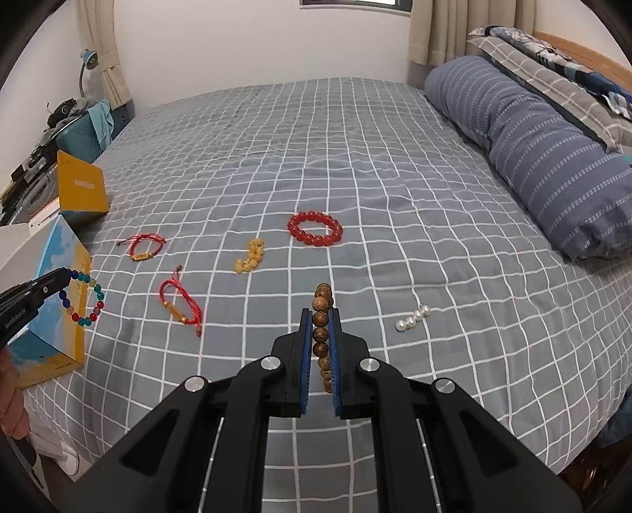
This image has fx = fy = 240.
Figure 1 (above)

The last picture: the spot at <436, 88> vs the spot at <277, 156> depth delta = 5.5 inches
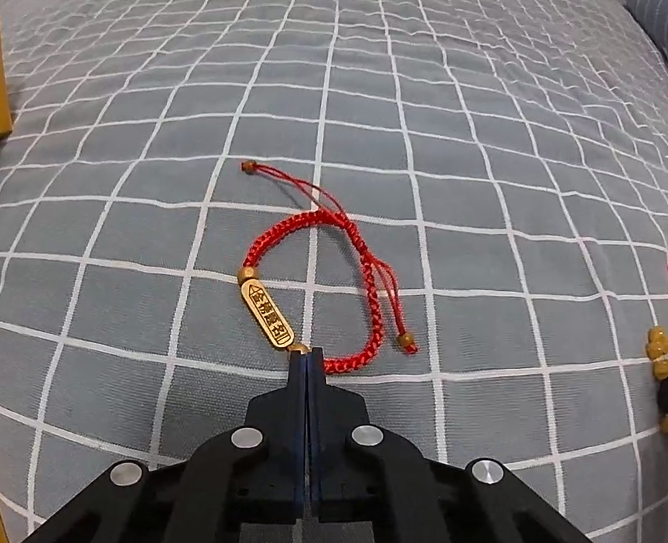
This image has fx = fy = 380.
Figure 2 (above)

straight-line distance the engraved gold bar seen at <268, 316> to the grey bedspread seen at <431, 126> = 6.5 inches
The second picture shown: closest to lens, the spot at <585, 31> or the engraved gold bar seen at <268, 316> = The engraved gold bar seen at <268, 316>
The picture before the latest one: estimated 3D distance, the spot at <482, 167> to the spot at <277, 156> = 20.6 inches
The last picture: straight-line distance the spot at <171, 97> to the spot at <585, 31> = 26.2 inches
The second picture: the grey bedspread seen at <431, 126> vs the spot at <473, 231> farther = The grey bedspread seen at <431, 126>
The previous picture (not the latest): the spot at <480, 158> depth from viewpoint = 21.3 inches
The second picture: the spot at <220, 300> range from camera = 5.7 inches
